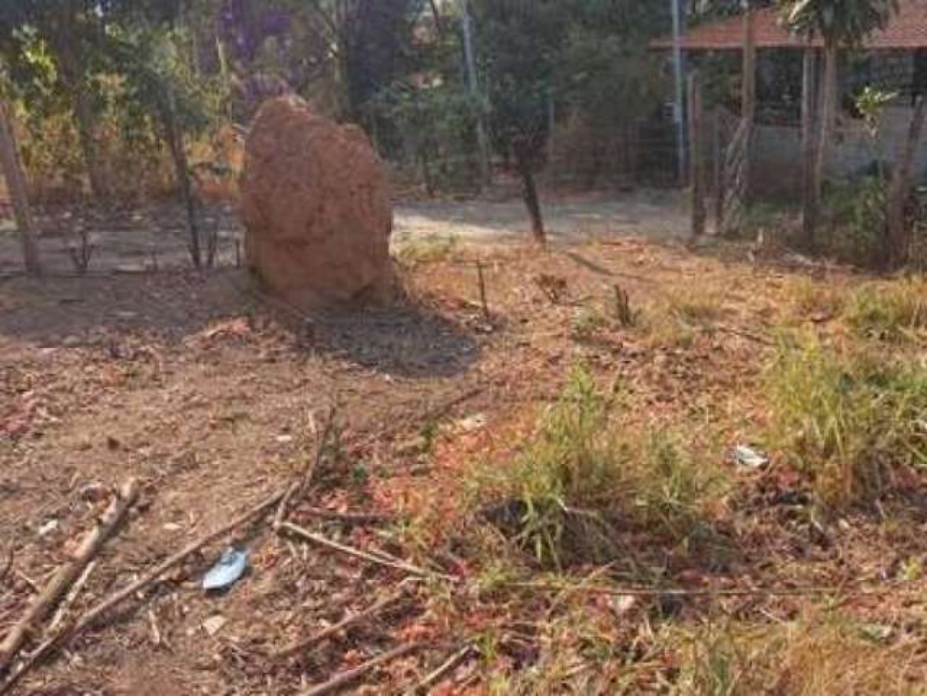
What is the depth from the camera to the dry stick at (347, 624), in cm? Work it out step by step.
Opposite edges: (276, 658), (405, 594)
Physical size parallel to the image plane ~ 43.5 cm
Size in the image = sqrt((405 - 276)**2 + (658 - 594)**2) = 144 px
Focal length ~ 1070 px
Depth = focal length * physical size / size in the image = 1070 * 43.5 / 144 = 323.2 cm
